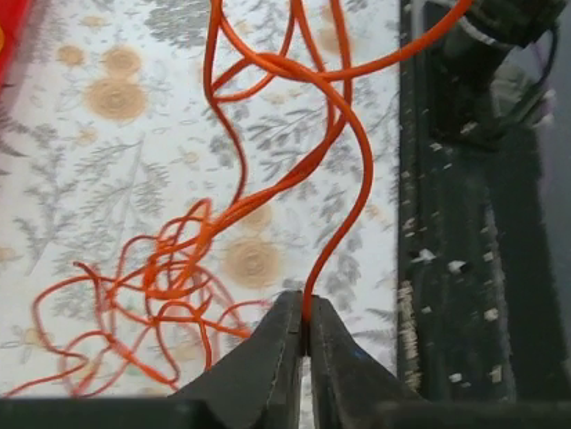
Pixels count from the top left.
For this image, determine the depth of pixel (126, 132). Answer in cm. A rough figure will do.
I'd estimate 42 cm.
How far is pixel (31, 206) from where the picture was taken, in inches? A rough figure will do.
Looks like 14 in.
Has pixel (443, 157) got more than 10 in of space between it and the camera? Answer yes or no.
yes
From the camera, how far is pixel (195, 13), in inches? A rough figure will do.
Depth: 20 in.
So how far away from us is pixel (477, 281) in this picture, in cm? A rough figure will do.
I'd say 42 cm.
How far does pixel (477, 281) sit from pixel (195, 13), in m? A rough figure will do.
roughly 0.34 m
